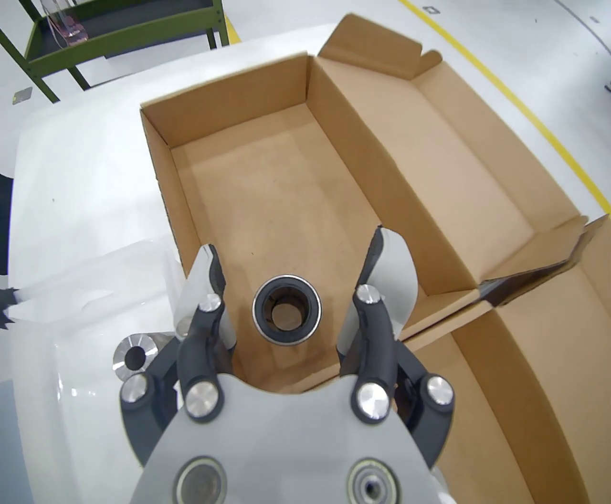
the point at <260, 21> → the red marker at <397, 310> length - Not in this picture
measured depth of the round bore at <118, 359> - 17.8 cm
